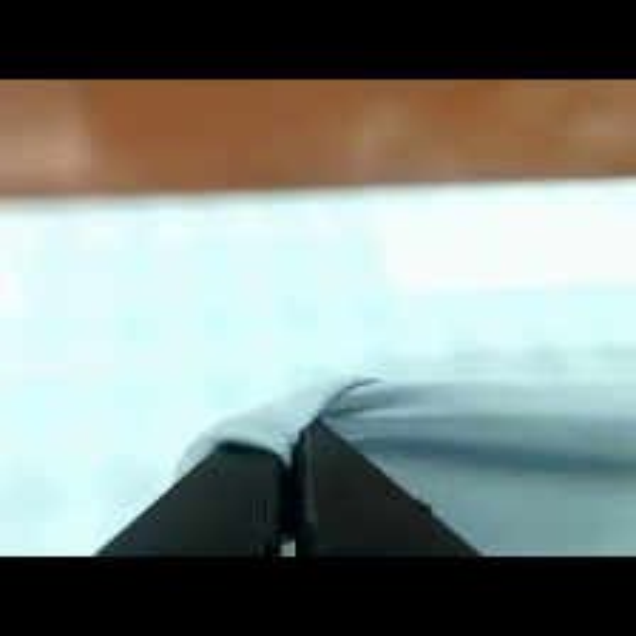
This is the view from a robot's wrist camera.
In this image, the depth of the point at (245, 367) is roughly 59.5 cm.
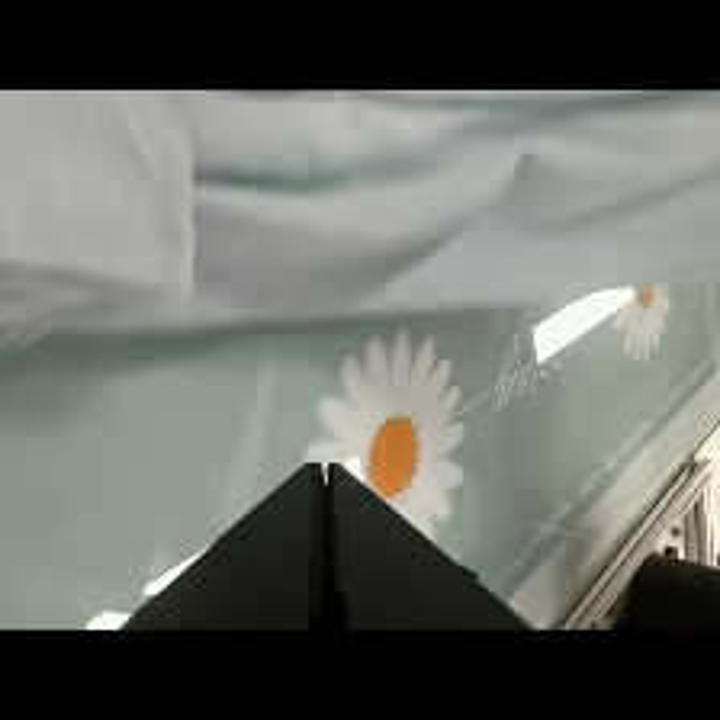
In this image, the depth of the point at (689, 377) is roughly 67.7 cm.
